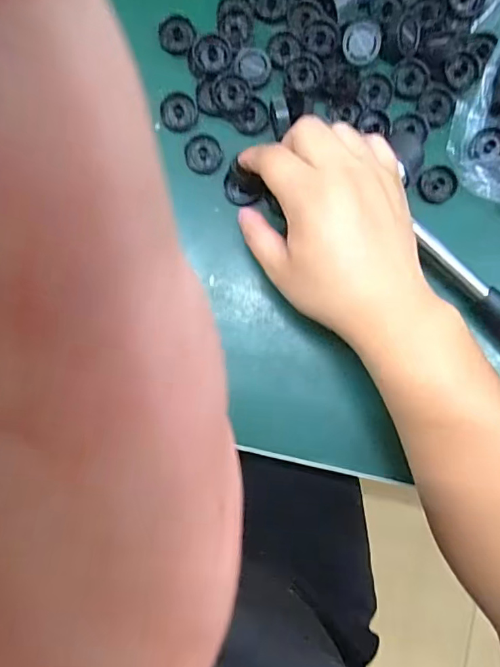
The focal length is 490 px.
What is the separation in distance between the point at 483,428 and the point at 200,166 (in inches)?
9.47

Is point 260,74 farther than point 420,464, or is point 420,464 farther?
point 260,74

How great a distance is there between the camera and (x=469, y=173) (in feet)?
1.10

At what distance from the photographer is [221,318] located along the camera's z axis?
33.3cm

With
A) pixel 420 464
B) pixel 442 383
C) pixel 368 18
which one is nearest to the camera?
pixel 442 383

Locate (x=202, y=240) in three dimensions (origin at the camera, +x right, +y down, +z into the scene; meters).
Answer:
(-0.032, -0.063, 0.332)

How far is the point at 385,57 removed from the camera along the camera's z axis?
0.33m

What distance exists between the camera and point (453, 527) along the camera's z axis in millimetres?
293

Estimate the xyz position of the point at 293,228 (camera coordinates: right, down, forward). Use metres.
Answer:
(0.024, -0.057, 0.268)

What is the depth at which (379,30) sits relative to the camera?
33.1 cm

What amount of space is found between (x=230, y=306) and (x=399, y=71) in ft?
0.65

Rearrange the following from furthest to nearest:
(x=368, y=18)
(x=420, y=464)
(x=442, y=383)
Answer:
(x=368, y=18)
(x=420, y=464)
(x=442, y=383)

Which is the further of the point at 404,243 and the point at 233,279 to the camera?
the point at 233,279

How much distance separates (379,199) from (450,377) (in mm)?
104

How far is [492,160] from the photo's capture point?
0.33 meters

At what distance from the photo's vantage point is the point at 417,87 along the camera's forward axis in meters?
0.34

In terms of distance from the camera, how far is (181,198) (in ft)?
1.10

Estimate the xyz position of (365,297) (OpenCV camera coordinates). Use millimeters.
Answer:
(62, -19, 262)

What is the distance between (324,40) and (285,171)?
126 millimetres

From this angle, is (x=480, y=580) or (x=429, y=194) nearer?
(x=480, y=580)

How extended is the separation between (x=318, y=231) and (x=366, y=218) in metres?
0.03

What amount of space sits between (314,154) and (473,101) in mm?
149

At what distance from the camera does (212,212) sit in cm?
33.8
